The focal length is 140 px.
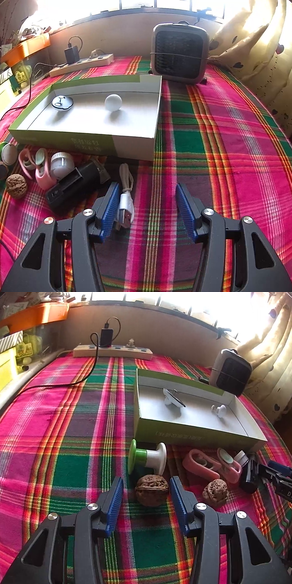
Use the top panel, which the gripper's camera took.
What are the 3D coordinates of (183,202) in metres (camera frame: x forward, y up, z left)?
(0.092, -0.041, -0.027)

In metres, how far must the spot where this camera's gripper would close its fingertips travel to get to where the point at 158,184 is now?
0.01

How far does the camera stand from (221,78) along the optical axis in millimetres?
324

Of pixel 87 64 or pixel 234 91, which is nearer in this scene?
pixel 234 91

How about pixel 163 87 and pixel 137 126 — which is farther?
pixel 163 87

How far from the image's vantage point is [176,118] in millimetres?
191

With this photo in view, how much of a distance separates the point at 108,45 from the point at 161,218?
2.079 ft

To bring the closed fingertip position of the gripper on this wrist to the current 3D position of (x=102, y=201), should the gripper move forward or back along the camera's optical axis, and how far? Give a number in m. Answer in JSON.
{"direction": "back", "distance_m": 0.042}

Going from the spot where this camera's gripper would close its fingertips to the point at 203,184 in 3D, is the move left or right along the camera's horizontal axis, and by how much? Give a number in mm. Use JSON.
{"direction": "right", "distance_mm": 56}

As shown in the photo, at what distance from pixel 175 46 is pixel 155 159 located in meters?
0.22

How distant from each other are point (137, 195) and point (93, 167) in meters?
0.05

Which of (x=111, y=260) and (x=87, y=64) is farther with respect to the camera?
(x=87, y=64)

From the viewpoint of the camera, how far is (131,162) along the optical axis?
145 millimetres

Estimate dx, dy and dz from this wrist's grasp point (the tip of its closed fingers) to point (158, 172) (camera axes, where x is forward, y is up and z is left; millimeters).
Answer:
(9, 14, -11)

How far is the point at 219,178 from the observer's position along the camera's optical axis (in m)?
0.13

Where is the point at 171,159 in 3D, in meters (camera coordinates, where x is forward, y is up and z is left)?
(0.146, -0.014, -0.028)

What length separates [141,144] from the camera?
0.12 meters

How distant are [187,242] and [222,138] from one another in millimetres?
137

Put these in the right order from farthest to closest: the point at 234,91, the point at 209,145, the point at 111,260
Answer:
the point at 234,91 > the point at 209,145 > the point at 111,260

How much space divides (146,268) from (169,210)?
0.06 m

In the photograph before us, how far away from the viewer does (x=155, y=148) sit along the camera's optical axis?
0.512 feet

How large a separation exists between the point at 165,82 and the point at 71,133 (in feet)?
0.72

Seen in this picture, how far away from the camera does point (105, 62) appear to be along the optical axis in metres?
0.38

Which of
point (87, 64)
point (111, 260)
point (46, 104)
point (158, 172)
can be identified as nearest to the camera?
point (111, 260)

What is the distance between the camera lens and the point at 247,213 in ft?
0.33

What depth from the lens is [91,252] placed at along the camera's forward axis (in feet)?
0.15

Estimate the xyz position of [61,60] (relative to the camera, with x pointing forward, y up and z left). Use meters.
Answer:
(0.496, 0.430, 0.419)
